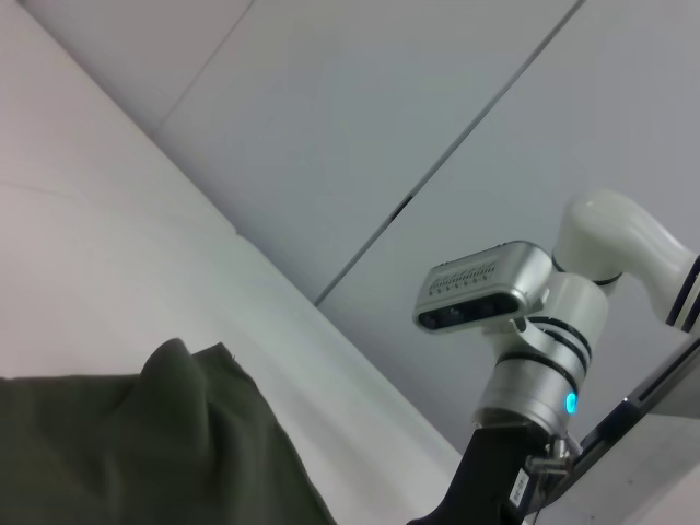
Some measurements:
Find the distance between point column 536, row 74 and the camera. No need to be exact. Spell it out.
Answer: eight hundred fifty-seven millimetres
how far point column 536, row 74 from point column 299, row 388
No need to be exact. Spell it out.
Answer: five hundred twelve millimetres
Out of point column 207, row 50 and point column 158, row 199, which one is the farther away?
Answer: point column 207, row 50
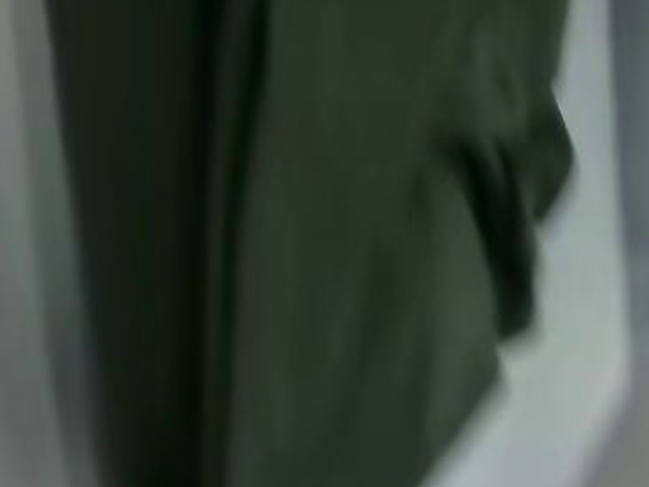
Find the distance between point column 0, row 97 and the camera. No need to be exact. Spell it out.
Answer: one hundred ninety millimetres
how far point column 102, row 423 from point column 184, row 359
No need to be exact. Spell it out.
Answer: twenty-one millimetres
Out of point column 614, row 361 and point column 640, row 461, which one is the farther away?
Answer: point column 640, row 461
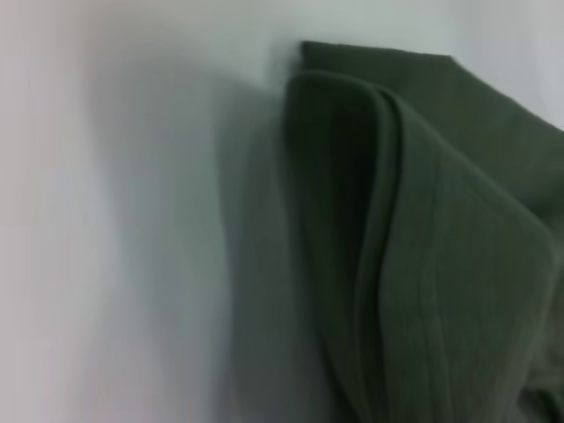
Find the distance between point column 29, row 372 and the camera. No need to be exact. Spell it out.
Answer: one hundred fifty-one millimetres
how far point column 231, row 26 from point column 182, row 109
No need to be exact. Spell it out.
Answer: forty-six millimetres
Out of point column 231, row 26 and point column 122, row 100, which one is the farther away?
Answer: point column 231, row 26
